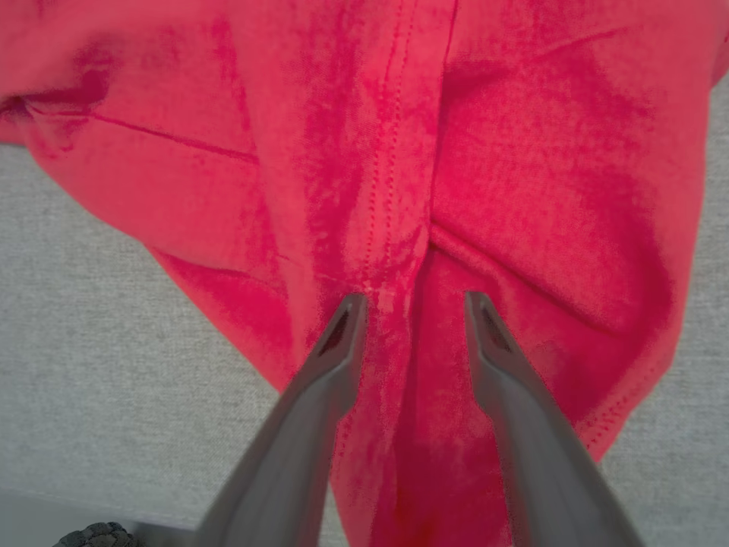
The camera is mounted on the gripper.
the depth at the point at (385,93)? 11.3cm.
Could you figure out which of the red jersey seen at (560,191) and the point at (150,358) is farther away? The point at (150,358).
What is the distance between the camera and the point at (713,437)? 10.1cm.
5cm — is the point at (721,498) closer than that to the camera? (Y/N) N.
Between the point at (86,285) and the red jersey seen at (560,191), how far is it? 17.7cm.
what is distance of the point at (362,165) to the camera 11.3cm.
